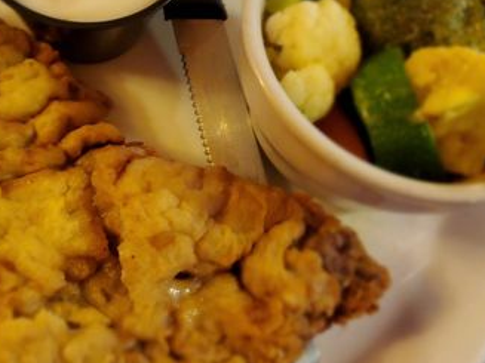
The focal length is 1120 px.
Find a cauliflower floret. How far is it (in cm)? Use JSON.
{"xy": [313, 49], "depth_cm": 30.7}
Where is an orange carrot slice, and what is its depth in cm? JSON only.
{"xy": [343, 131], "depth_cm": 31.7}
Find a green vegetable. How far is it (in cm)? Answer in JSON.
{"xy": [426, 0], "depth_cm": 31.2}
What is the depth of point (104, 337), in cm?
29.7
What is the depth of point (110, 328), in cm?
30.1
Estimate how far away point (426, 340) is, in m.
0.323
